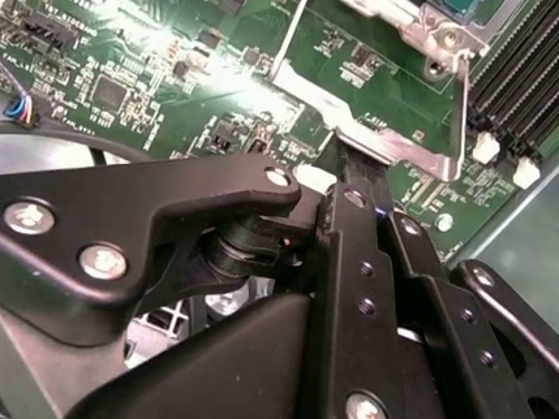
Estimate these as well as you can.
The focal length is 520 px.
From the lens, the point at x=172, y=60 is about 0.19 meters away.
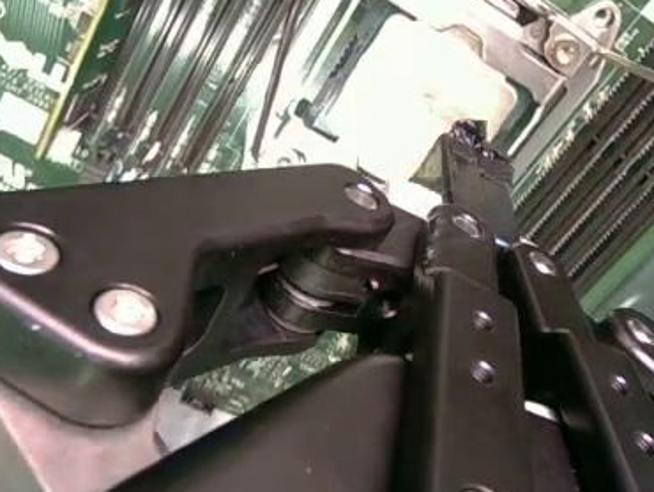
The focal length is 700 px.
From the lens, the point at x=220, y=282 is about 0.10 meters away.
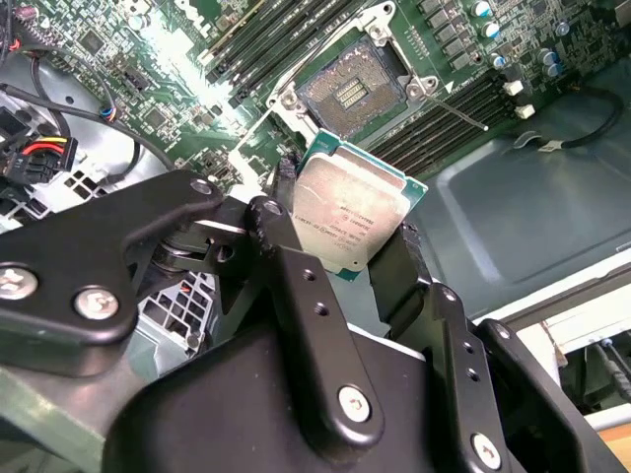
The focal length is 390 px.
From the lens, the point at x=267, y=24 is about 0.24 meters away.
